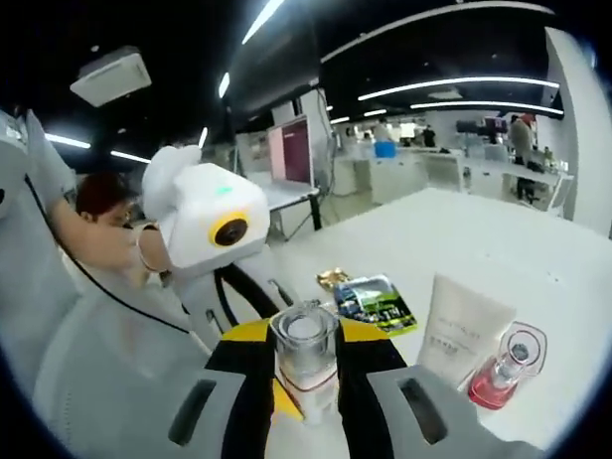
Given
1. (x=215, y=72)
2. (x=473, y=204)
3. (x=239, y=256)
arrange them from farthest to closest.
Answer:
(x=215, y=72) > (x=473, y=204) > (x=239, y=256)

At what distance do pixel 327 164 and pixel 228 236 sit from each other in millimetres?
4190

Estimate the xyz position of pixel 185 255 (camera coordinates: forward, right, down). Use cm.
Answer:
(11.1, -7.2, 1.6)

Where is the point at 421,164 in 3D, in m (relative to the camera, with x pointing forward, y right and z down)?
(1.914, 1.222, -0.687)

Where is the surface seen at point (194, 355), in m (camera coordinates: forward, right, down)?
(0.269, -0.186, 0.209)

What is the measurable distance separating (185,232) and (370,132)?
501.6 centimetres

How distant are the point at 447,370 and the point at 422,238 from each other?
491 millimetres

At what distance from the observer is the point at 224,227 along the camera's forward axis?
11.1cm

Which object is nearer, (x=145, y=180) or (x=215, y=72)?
(x=145, y=180)

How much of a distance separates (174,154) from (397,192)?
2.785 metres

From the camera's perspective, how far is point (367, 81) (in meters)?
3.613

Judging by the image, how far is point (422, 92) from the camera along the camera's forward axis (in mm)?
3549

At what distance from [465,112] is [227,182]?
17.708 ft

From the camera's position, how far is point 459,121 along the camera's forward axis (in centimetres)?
337.0

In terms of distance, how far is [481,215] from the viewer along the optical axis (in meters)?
0.585

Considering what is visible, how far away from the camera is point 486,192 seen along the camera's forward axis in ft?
5.035

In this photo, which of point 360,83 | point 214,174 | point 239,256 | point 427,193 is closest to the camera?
point 214,174

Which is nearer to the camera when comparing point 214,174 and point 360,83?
point 214,174

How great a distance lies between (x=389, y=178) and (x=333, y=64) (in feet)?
8.330

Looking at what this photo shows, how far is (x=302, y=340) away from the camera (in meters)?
0.090

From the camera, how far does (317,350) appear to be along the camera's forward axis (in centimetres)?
9.0

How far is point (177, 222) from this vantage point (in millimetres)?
100

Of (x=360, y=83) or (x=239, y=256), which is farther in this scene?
(x=360, y=83)
